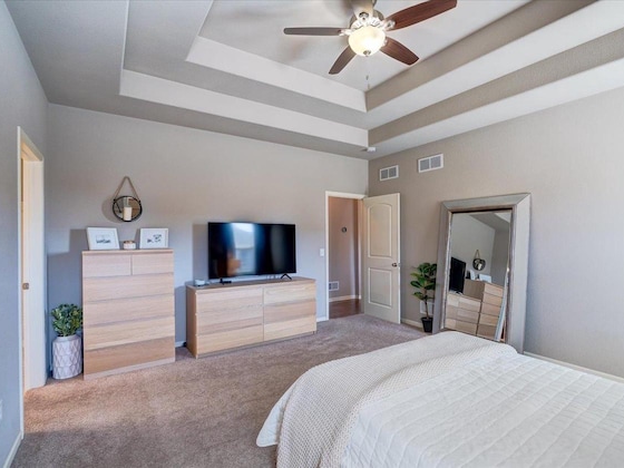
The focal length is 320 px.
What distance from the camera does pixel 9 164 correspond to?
195 centimetres

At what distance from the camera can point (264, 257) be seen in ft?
14.0

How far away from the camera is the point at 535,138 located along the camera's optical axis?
349 cm

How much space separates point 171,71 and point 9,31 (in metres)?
1.29

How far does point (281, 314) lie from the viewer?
13.4 feet

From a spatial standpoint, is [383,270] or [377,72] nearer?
[377,72]

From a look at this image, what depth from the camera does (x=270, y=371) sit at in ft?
10.5

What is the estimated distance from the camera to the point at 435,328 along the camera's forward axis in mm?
4330

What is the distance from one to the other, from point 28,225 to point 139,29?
1.99m

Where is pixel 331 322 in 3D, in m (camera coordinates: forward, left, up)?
(5.01, -0.31, -1.40)

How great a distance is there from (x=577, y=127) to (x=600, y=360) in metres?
2.27

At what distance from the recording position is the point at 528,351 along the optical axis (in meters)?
3.55

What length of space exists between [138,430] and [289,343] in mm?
2032

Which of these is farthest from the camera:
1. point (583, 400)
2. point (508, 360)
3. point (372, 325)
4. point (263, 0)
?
point (372, 325)

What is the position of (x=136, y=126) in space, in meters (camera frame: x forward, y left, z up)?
(3.71, 2.05, 1.26)

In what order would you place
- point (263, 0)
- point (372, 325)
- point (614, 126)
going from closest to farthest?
point (263, 0) → point (614, 126) → point (372, 325)

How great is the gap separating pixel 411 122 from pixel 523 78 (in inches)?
51.2

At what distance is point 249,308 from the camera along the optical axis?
3.83 m

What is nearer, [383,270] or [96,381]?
[96,381]

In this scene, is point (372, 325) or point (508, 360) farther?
point (372, 325)

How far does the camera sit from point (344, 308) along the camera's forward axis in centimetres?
611

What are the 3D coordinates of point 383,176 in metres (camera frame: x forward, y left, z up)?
(5.40, -1.22, 0.97)

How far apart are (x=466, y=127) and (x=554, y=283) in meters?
2.05
